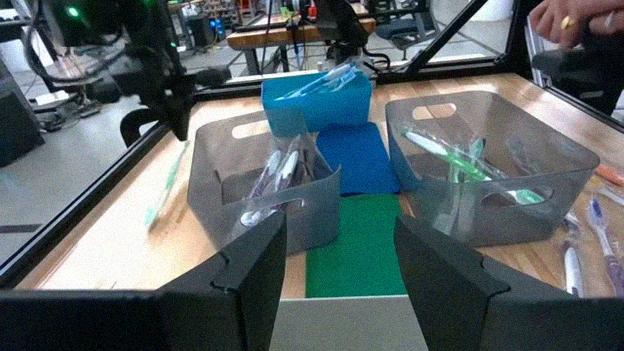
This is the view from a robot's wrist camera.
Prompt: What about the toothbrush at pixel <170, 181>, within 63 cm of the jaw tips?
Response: yes

